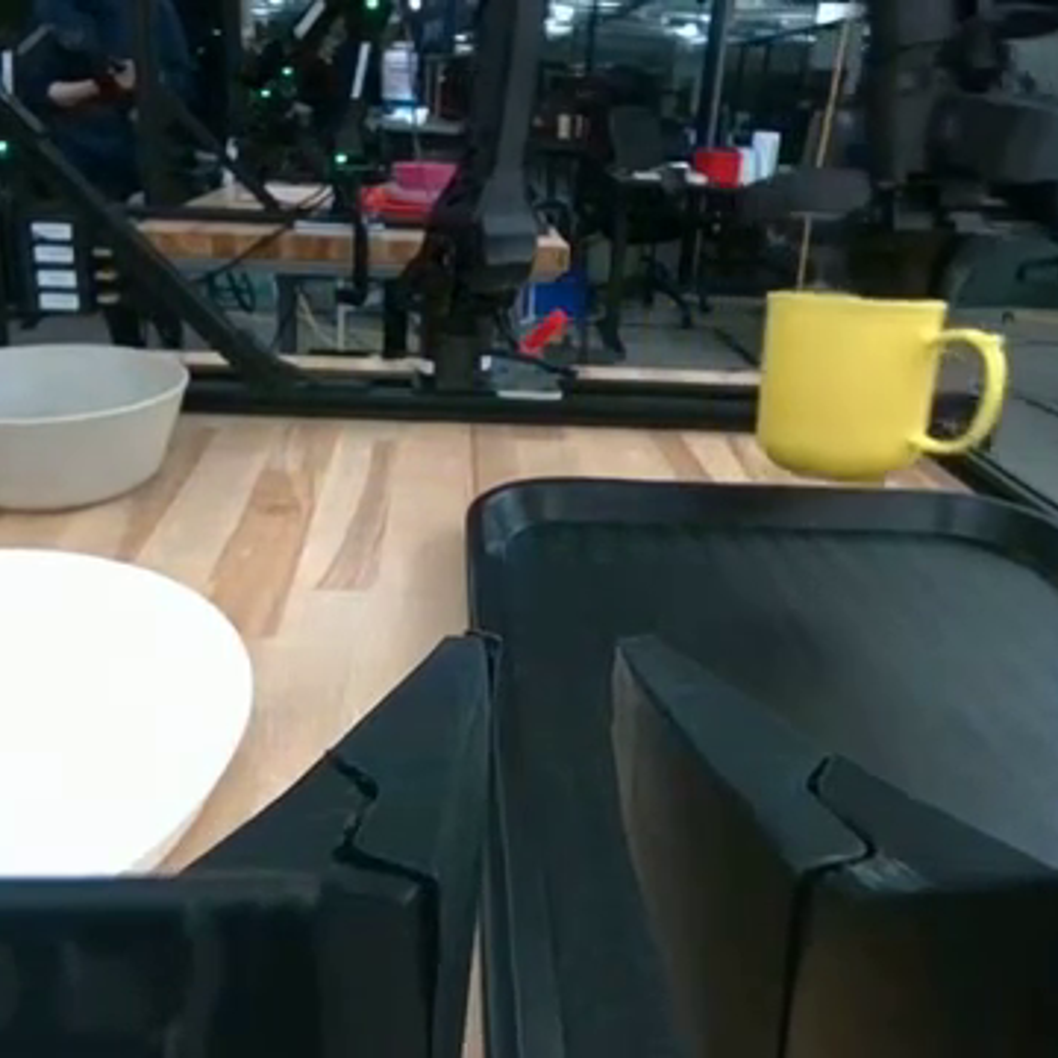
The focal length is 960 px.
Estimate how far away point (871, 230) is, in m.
0.471
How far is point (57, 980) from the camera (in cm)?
3.5
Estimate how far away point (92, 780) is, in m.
0.340
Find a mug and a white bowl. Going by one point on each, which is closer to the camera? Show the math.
Mug: pixel (853, 348), depth ≈ 45.5 cm
White bowl: pixel (36, 421), depth ≈ 50.4 cm
Depths: 45.5 < 50.4
Answer: mug
